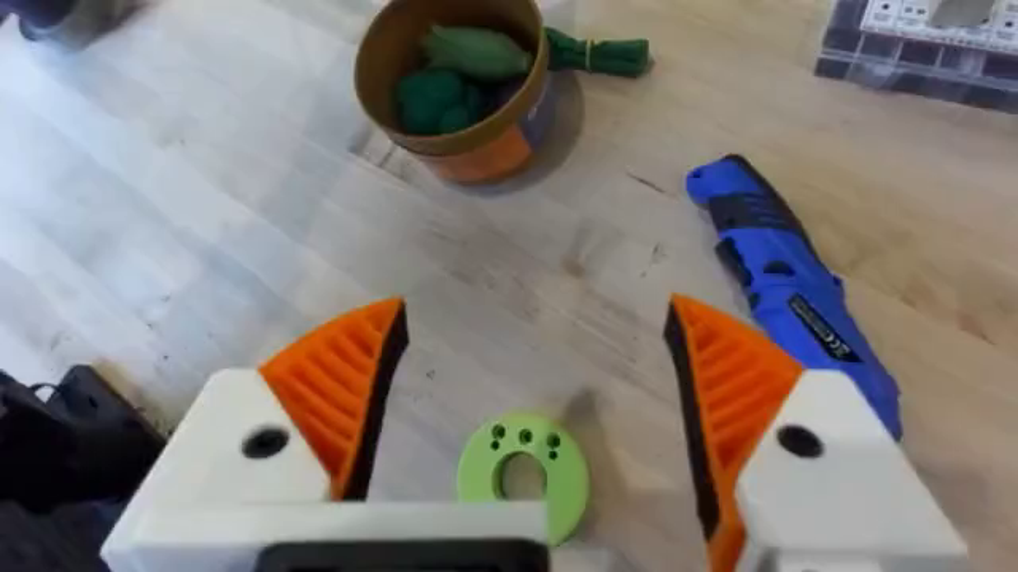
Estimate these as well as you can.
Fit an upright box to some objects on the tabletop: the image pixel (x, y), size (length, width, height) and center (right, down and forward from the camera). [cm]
- green plastic ring: [567, 491]; [8.7, 6.8, 2.0]; [1.4, 12.3, 39.1] cm

